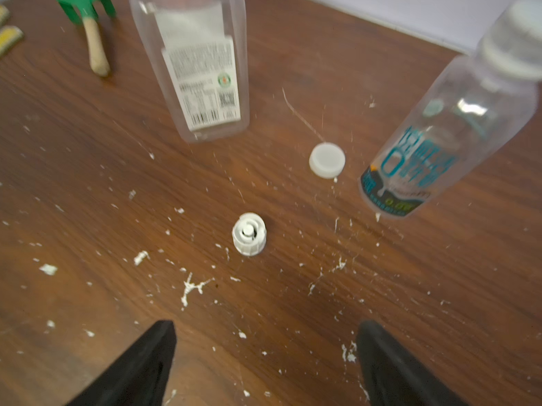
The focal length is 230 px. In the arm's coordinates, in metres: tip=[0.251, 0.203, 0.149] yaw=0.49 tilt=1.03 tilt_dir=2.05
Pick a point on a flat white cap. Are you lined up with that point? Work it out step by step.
Flat white cap: at (328, 161)
Where the gripper would land, going straight down: (252, 347)
Gap right in the picture ≈ 0.089 m
Gap up in the picture ≈ 0.185 m
Picture right, in the arm's axes = (cos(yaw), sin(yaw)) = (cos(0.49), sin(0.49)) = (0.882, 0.471)
Picture up, in the arm's axes = (-sin(yaw), cos(yaw)) = (-0.471, 0.882)
Move = gap right * picture right + gap up * picture up = 0.089 * (0.882, 0.471) + 0.185 * (-0.471, 0.882) = (-0.009, 0.205) m
Target = tip + move = (0.251, 0.203) + (-0.009, 0.205) = (0.242, 0.408) m
Distance to move = sqrt((-0.009)^2 + 0.205^2) = 0.205 m
Lined up (within 0.02 m)? 0.205 >= 0.02, so no
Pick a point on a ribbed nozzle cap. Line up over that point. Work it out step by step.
Ribbed nozzle cap: at (248, 233)
Where the gripper would land, going straight down: (252, 347)
Gap right in the picture ≈ -0.006 m
Gap up in the picture ≈ 0.088 m
Picture right, in the arm's axes = (cos(yaw), sin(yaw)) = (cos(0.49), sin(0.49)) = (0.882, 0.471)
Picture up, in the arm's axes = (-sin(yaw), cos(yaw)) = (-0.471, 0.882)
Move = gap right * picture right + gap up * picture up = -0.006 * (0.882, 0.471) + 0.088 * (-0.471, 0.882) = (-0.047, 0.075) m
Target = tip + move = (0.251, 0.203) + (-0.047, 0.075) = (0.204, 0.278) m
Distance to move = sqrt((-0.047)^2 + 0.075^2) = 0.089 m
Already lined up (within 0.02 m)? 0.089 >= 0.02, so no
